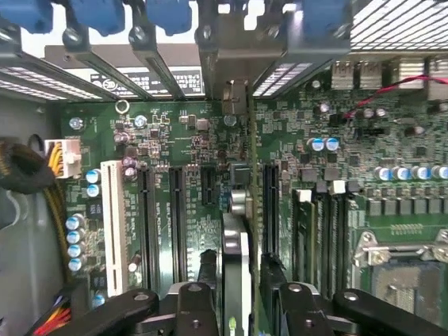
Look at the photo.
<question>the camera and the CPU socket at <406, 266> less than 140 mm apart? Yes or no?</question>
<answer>No.</answer>
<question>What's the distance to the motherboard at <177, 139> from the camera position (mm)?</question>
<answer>About 205 mm.</answer>
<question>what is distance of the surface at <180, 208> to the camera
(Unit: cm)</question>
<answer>About 20.7 cm.</answer>
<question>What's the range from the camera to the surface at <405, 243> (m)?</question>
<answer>About 0.215 m.</answer>
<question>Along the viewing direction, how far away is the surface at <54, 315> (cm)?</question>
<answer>About 17.8 cm.</answer>
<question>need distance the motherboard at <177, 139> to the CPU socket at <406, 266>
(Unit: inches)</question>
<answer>About 7.1 in.</answer>
